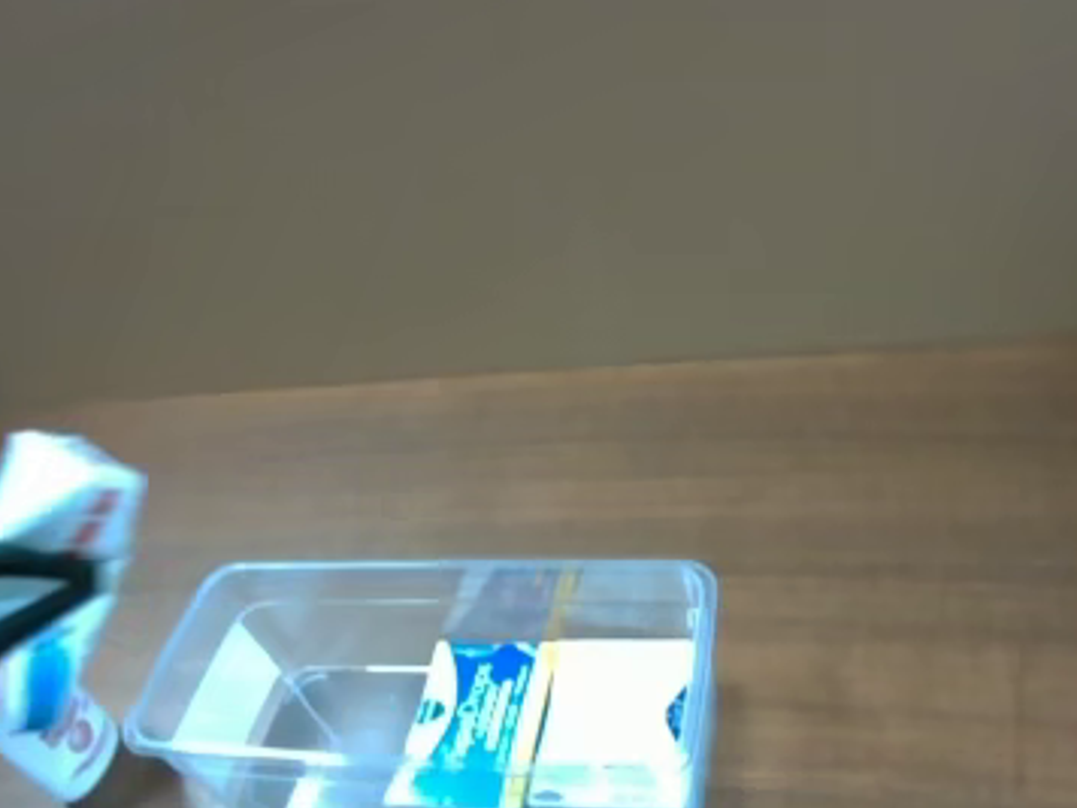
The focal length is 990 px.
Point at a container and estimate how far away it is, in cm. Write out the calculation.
Position in the image: (533, 664)
Edges: (140, 703), (715, 703)
Span in pixels = 715 − 140 = 575 px
Real span ≈ 31.6 cm
Distance from the camera = focal length × real span ÷ span in pixels = 990 × 31.6 ÷ 575 = 54.4 cm
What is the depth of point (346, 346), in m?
0.87
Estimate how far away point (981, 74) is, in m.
0.61
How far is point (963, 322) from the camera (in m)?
0.75
